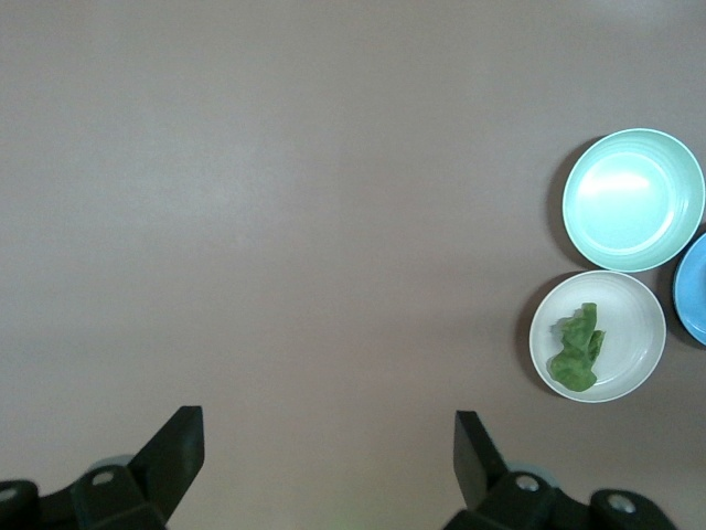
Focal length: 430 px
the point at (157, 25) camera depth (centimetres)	58.9
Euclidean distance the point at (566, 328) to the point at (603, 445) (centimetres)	21.4
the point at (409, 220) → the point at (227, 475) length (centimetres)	48.9
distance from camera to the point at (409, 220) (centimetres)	62.1
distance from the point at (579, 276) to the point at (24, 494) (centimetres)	64.4
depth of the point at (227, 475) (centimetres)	67.3
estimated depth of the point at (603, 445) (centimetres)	66.5
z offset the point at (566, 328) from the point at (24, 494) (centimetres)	51.6
